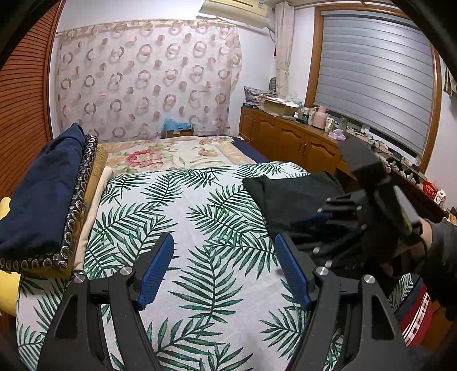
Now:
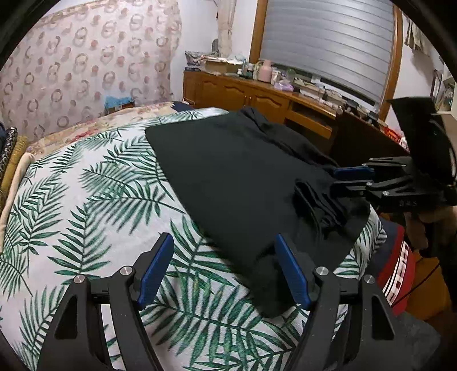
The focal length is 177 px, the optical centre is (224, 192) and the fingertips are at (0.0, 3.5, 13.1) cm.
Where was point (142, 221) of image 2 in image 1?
[265, 268]
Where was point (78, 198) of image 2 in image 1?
[194, 238]
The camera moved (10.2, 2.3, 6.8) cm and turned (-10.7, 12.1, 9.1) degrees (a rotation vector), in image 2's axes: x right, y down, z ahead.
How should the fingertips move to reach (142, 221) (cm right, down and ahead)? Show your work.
Match in image 1: (265, 268)
Lens distortion: too large to triangulate
Depth by eye ≈ 16.5 cm
Right of the camera ≈ -8.3 cm
Down from the camera ≈ 2.9 cm
From the fingertips = (right, down, depth) − fingertips = (-8.3, 2.9, 16.5) − (0.0, 3.5, 13.1) = (-8.3, -0.6, 3.4) cm
Would the fingertips close on that exact spot? no
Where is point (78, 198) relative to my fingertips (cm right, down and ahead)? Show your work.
Match in image 1: (194, 238)
Lens distortion: too large to triangulate
Depth by eye ≈ 17.0 cm
Right of the camera ≈ -18.9 cm
Down from the camera ≈ 0.8 cm
From the fingertips = (right, down, depth) − fingertips = (-18.9, 0.8, 17.0) − (0.0, 3.5, 13.1) = (-18.9, -2.7, 3.9) cm
Would the fingertips close on that exact spot? no
